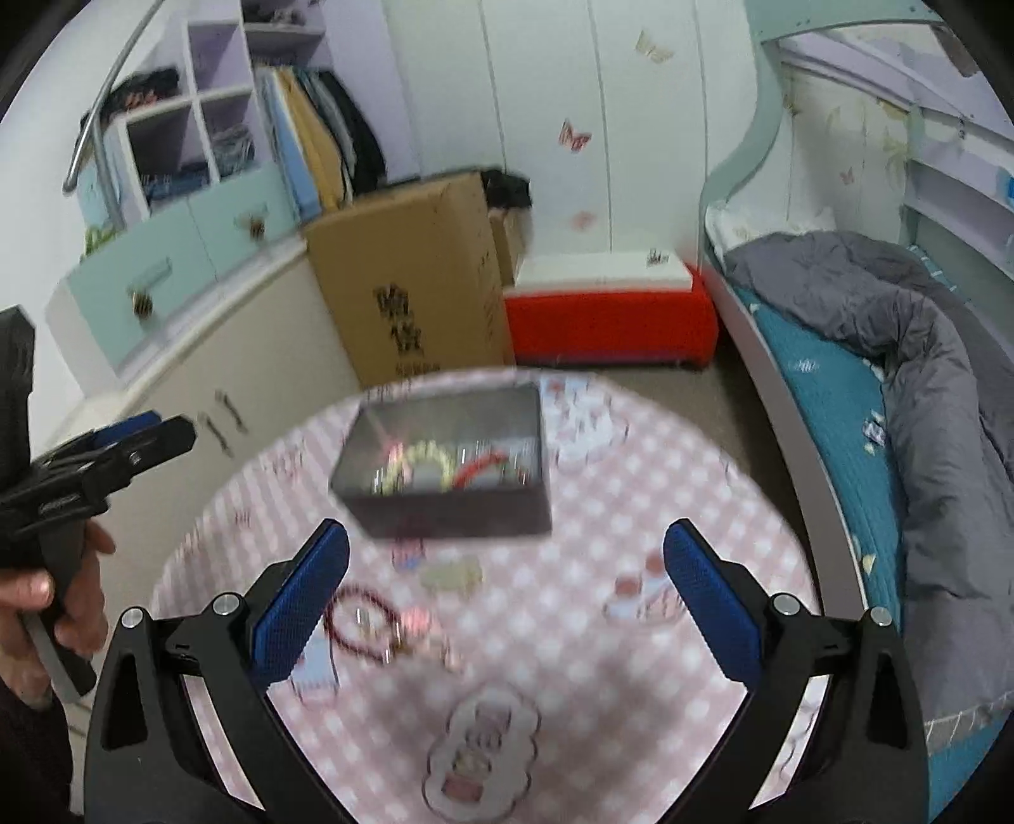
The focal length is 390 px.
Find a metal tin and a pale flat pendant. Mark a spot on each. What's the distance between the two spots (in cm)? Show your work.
Metal tin: at (443, 508), depth ≈ 23.7 cm
Pale flat pendant: at (454, 575), depth ≈ 24.8 cm
Gap across the image ≈ 5.2 cm
Depth gap = 24.8 − 23.7 = 1.1 cm
Total distance = √(gap across the image² + depth gap²) = √(5.2² + 1.1²) = 5.3 cm
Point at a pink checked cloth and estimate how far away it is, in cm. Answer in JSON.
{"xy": [632, 508], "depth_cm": 26.4}
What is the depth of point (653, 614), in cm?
20.5
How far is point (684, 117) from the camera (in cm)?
101.0
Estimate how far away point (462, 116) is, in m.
1.15
